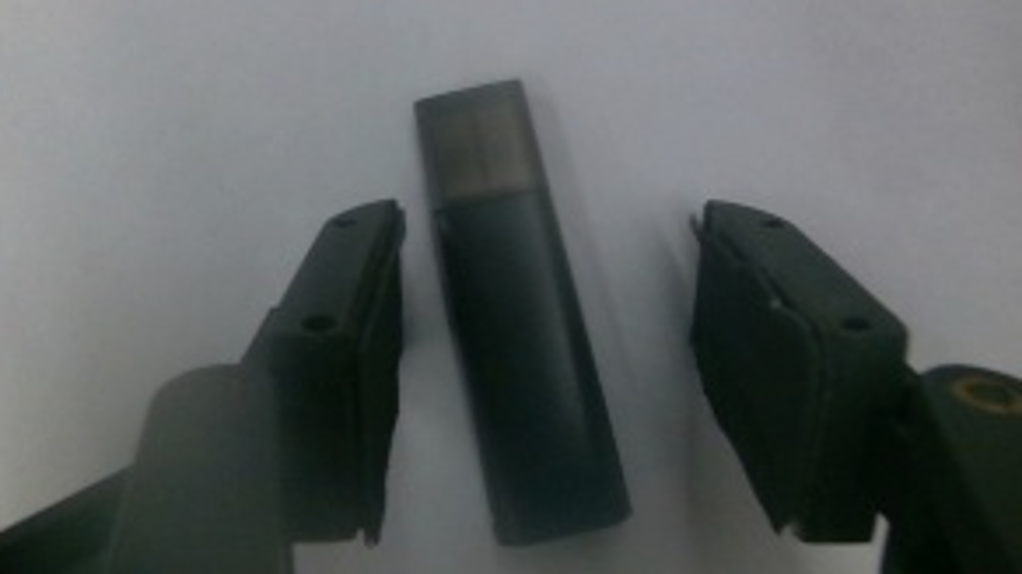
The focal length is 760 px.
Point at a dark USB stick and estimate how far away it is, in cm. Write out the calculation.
Location: (551, 467)
Edges: (468, 93), (566, 534)
Span in pixels = sqrt((566 - 468)^2 + (534 - 93)^2) = 452 px
Physical span: about 6.1 cm
Depth = focal length * physical span / span in pixels = 760 * 6.1 / 452 = 10.3 cm
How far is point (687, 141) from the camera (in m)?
0.11
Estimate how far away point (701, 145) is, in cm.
11.2
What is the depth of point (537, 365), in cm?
10.2
